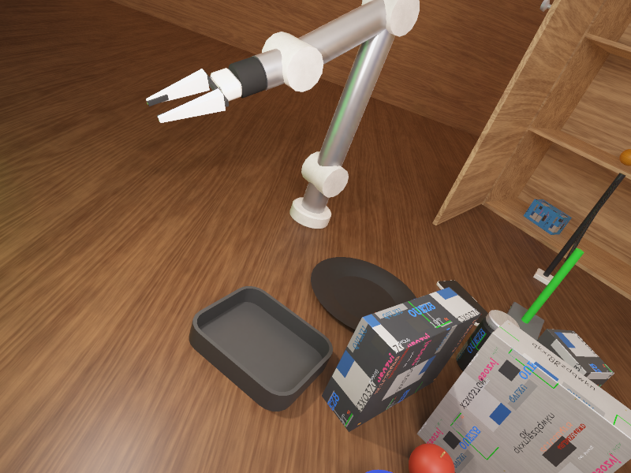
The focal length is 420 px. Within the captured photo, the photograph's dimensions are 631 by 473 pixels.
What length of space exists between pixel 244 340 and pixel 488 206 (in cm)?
128.0

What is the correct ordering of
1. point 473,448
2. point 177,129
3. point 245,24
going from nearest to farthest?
point 473,448, point 177,129, point 245,24

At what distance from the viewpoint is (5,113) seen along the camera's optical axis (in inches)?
41.26

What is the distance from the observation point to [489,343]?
1.767 feet

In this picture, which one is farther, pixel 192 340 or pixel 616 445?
pixel 192 340

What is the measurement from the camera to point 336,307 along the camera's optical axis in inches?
32.21

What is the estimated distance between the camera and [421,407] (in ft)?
2.26

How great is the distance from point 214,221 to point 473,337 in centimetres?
58.6

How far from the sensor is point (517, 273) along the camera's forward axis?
1237 mm

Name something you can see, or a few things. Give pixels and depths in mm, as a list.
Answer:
- plate (356, 288): 902 mm
- box (397, 355): 528 mm
- tray (260, 346): 683 mm

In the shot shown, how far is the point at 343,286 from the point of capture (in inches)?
35.19

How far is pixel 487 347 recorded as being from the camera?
0.54 metres

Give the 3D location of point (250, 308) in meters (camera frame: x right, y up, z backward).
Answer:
(-0.115, -0.128, -0.748)

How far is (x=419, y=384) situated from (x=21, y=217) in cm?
75.1

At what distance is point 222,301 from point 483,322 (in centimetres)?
46.2

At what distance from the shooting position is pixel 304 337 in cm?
72.2

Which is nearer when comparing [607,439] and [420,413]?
[607,439]

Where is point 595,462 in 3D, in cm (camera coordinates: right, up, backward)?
(31.7, -25.6, -47.8)
